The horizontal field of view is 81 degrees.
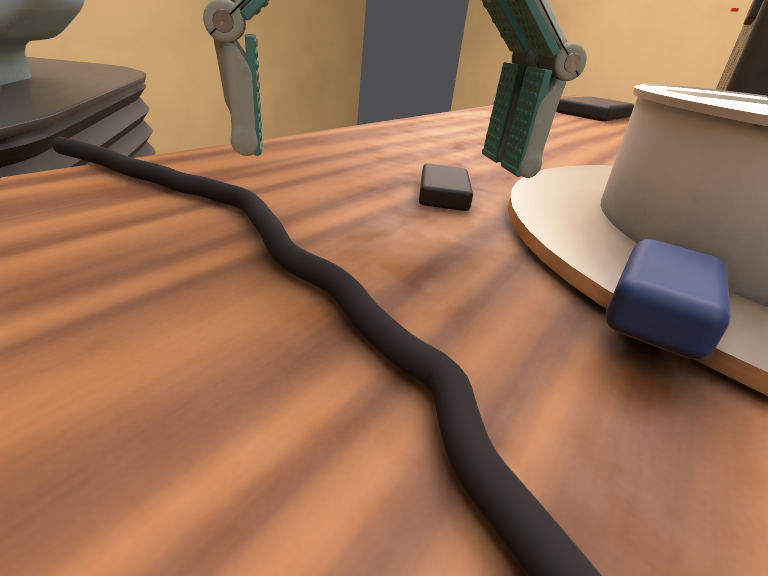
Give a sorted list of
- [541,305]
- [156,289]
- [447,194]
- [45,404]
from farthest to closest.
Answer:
1. [447,194]
2. [541,305]
3. [156,289]
4. [45,404]

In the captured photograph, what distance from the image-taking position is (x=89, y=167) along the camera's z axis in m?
0.298

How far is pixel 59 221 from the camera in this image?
22.2cm

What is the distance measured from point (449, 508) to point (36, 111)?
1.411 feet

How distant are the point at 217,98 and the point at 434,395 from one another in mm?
2317

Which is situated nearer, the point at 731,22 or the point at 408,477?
the point at 408,477

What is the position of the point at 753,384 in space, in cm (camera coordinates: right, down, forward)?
(12.9, 3.4, 15.8)

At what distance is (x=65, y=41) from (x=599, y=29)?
86.69 inches

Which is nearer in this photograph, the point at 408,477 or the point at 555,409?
the point at 408,477

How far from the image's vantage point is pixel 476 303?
195 mm

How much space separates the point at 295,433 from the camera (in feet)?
0.404

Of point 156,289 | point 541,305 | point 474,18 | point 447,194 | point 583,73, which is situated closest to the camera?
point 156,289

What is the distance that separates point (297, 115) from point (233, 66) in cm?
258.5

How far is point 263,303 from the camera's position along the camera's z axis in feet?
0.583

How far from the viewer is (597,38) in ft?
6.944

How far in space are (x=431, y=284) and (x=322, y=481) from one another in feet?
0.372

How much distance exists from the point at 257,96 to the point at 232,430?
141 mm

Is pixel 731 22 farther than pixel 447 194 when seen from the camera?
Yes

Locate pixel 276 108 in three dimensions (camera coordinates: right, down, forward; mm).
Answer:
(-579, -967, 2423)

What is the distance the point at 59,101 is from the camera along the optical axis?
0.400m

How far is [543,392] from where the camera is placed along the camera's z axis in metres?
0.149

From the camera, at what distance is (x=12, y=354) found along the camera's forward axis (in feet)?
0.453

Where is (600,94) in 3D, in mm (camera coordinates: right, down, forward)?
(1055, -943, 2191)
